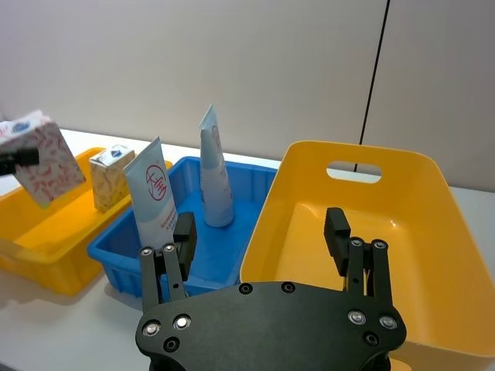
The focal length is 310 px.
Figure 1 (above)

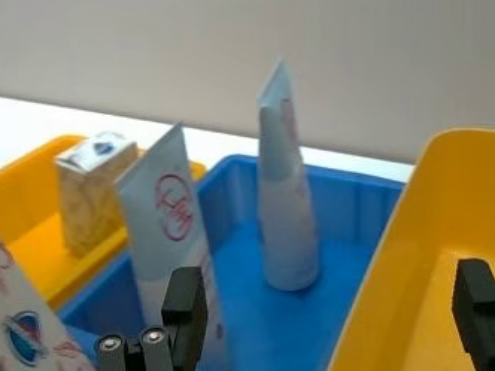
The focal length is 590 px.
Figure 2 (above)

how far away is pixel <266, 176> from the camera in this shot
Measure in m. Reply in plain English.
Seen from the camera, pixel <266, 176> lies at a depth of 0.392m.

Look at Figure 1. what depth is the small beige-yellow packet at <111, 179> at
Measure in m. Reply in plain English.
From the lens, the small beige-yellow packet at <111, 179> is about 0.424m away.

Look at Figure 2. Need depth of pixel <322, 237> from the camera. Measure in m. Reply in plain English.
The photo places pixel <322, 237> at a depth of 0.496m.

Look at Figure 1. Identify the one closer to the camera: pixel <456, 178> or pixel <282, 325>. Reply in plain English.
For pixel <456, 178> versus pixel <282, 325>, closer to the camera is pixel <282, 325>.

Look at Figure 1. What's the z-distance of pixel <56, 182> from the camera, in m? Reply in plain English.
From where the picture was taken, pixel <56, 182> is about 0.360m away.

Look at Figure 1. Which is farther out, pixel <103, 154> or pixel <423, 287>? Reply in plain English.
Between pixel <103, 154> and pixel <423, 287>, the greater distance from the camera belongs to pixel <103, 154>.

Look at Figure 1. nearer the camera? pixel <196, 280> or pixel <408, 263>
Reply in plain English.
Between pixel <196, 280> and pixel <408, 263>, the one more in the foreground is pixel <196, 280>.

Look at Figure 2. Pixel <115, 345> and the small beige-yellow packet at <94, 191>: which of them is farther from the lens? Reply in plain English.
Seen from the camera, of pixel <115, 345> and the small beige-yellow packet at <94, 191> the further one is the small beige-yellow packet at <94, 191>.

